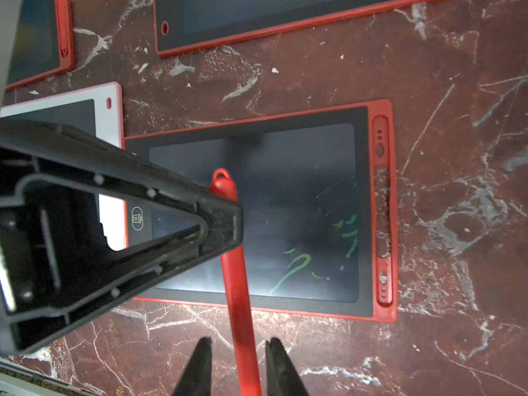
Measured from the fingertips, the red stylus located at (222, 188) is 58 mm away.
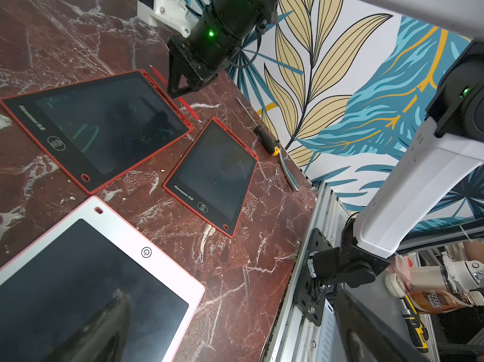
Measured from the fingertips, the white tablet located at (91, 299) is 200 mm away.
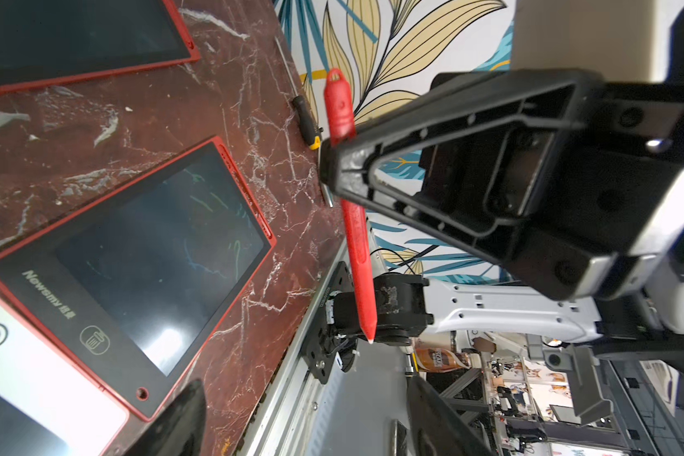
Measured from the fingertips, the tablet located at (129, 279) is 180 mm away.
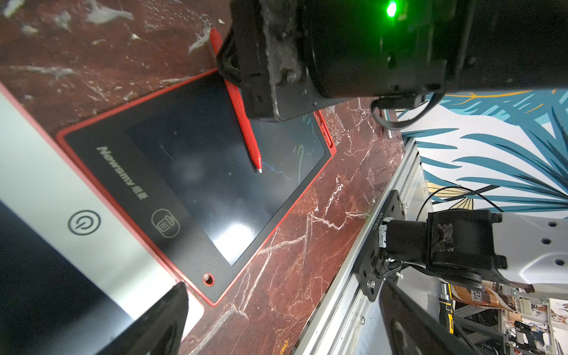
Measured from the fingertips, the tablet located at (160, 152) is 116 mm away.
